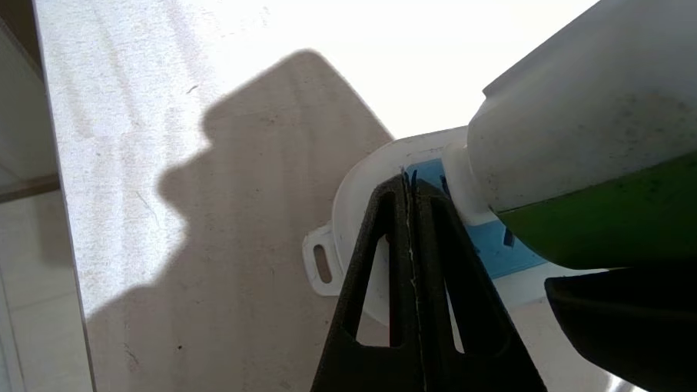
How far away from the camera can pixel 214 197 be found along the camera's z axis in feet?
0.502

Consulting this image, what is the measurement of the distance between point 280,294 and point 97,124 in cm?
7.4

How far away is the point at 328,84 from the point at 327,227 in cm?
5.1

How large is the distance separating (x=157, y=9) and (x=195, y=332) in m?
0.103

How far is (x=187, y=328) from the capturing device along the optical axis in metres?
0.143

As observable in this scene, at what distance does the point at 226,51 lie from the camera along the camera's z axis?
0.166 m

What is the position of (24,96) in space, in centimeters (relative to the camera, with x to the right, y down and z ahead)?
(-32.7, -10.0, 51.5)

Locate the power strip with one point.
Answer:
[353,214]

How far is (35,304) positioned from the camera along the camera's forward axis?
2.411 feet

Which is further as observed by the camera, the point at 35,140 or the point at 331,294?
the point at 35,140

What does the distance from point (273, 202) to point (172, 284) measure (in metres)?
0.038

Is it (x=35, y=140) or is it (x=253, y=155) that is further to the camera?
(x=35, y=140)

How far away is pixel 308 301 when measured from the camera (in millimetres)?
153

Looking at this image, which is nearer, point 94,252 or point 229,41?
point 94,252

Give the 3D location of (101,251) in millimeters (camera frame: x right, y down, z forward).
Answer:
(-69, 16, 142)

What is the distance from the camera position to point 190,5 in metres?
0.167

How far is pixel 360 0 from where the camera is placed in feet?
0.600

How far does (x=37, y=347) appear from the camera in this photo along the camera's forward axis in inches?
28.52
